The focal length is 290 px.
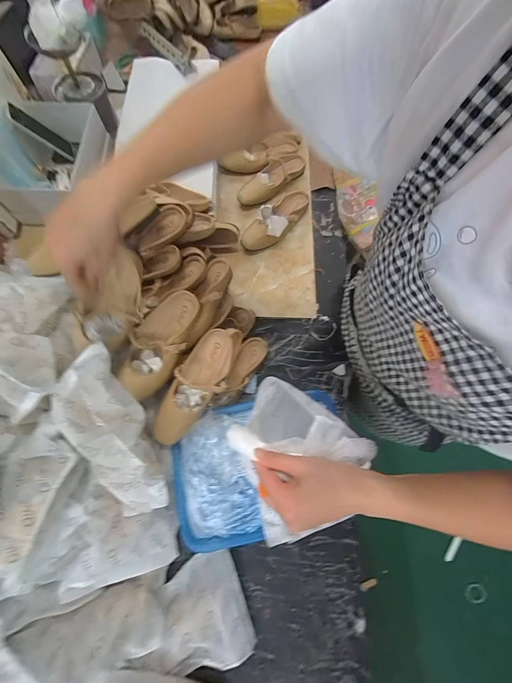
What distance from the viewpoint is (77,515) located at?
45.5 centimetres

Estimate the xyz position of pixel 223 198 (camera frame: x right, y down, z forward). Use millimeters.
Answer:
(-93, -409, 821)

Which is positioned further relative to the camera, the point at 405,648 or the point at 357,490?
the point at 405,648

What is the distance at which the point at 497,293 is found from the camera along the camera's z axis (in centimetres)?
20.7

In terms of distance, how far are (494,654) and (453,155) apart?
1943 mm

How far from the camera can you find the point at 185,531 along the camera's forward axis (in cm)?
52.7

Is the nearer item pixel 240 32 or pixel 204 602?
pixel 204 602

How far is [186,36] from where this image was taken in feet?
3.164

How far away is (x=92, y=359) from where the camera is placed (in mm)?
440

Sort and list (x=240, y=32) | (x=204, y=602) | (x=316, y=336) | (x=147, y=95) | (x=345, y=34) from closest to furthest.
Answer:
(x=345, y=34) → (x=204, y=602) → (x=316, y=336) → (x=147, y=95) → (x=240, y=32)

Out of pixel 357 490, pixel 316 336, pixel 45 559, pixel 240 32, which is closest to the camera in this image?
pixel 357 490

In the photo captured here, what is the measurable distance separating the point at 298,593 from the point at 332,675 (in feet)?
0.419

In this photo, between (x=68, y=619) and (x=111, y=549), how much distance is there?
156 mm

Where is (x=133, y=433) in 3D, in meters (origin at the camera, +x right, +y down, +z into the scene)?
(-0.190, 0.142, 0.446)

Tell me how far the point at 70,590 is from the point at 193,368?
0.360 m

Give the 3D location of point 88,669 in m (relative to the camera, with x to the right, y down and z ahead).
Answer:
(-0.254, 0.496, 0.438)

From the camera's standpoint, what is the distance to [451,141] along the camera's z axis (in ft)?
0.645

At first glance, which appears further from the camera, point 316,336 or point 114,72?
point 114,72

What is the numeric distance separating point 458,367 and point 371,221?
96.2 centimetres

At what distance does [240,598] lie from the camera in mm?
524

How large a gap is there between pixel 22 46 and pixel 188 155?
3.388 feet

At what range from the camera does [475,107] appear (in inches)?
7.00

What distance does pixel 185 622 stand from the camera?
489mm
